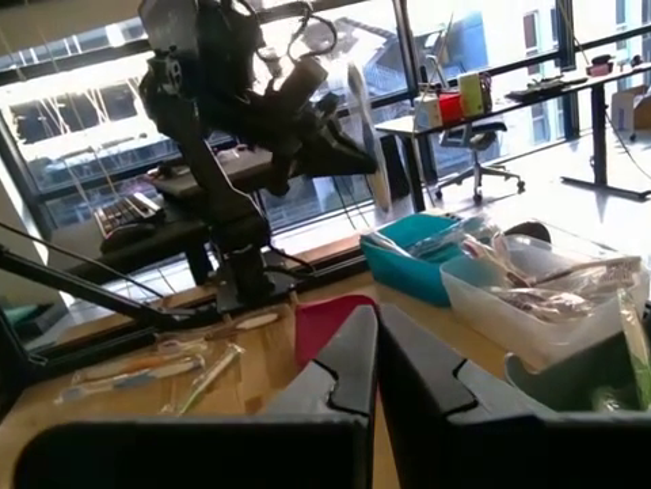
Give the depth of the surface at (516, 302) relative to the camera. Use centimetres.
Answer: 43.9 centimetres
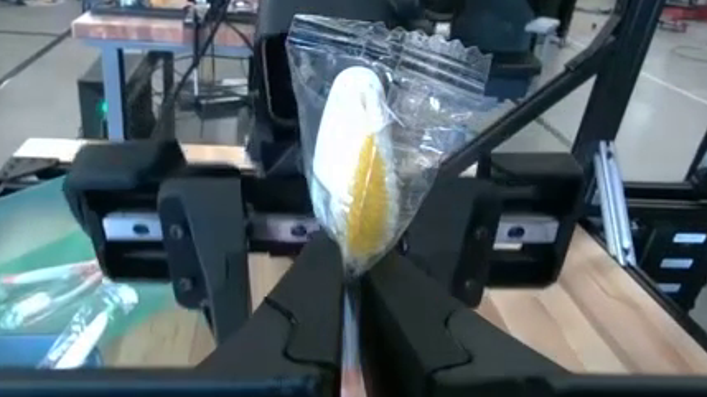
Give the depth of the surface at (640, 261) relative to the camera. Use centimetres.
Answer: 78.6 centimetres
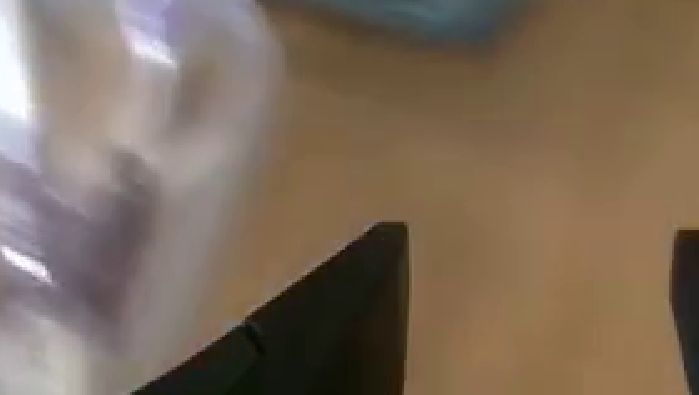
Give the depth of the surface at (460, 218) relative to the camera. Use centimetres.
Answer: 29.4 centimetres
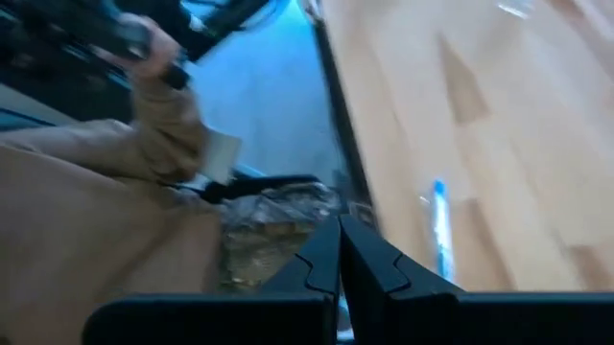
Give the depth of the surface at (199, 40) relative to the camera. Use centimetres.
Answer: 58.3 centimetres
